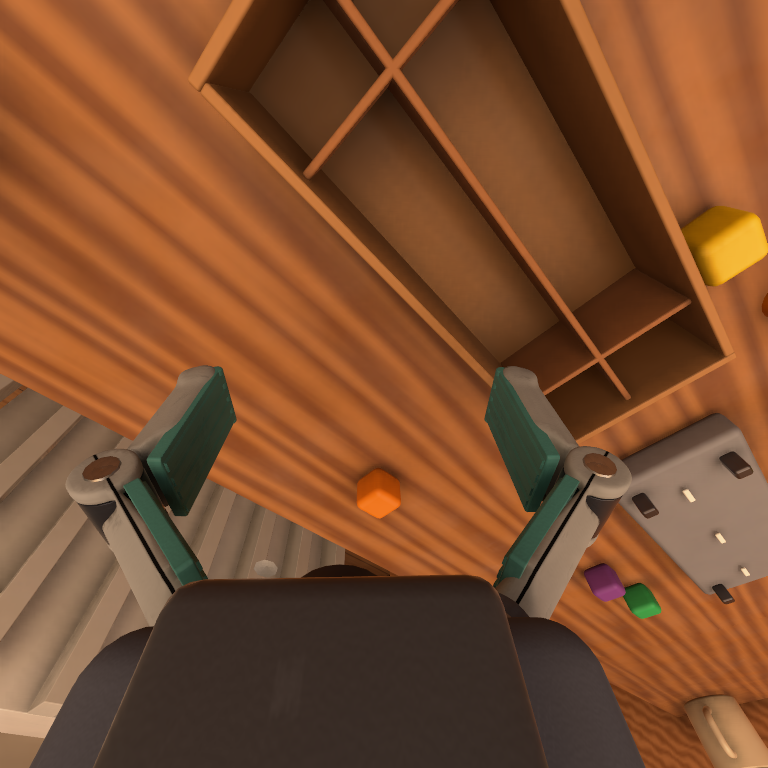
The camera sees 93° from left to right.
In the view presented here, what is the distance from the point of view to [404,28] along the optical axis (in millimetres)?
132

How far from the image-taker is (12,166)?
0.513 feet

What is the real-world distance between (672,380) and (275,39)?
0.219m

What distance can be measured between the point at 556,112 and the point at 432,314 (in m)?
0.092

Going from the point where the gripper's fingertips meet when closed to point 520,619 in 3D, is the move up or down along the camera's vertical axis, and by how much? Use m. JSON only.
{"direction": "down", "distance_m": 0.031}

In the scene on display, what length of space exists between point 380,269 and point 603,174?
0.098 meters

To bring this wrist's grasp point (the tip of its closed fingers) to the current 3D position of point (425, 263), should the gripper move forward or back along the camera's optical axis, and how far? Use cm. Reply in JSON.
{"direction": "forward", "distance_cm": 4.6}

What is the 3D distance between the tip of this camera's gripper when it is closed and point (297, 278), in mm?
86

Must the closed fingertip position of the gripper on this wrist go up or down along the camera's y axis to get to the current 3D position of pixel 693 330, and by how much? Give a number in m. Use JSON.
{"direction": "up", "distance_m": 0.029}

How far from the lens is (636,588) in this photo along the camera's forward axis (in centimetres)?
39.0

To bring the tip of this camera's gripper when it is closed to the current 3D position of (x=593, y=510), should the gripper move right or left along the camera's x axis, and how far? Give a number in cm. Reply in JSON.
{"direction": "right", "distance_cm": 6.1}

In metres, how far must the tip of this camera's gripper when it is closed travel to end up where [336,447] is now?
0.135

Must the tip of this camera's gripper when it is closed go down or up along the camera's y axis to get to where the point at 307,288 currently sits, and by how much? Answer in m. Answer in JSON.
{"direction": "up", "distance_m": 0.054}

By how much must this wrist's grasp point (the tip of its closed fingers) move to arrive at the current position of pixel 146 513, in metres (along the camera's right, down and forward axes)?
(-0.043, 0.025, -0.057)

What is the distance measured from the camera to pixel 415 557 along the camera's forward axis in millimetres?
352

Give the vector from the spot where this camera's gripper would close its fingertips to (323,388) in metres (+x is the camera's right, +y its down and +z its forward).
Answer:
(-0.030, 0.000, 0.094)

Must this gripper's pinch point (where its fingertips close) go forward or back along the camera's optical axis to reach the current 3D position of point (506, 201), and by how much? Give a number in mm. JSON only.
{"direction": "forward", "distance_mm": 31}

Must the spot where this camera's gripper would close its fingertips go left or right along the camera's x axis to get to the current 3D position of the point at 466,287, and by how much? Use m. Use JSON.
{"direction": "right", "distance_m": 0.051}

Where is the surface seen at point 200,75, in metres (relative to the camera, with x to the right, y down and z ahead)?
(-0.052, -0.087, 0.103)

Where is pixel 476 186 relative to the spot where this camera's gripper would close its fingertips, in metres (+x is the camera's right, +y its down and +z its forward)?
(0.040, -0.072, -0.009)
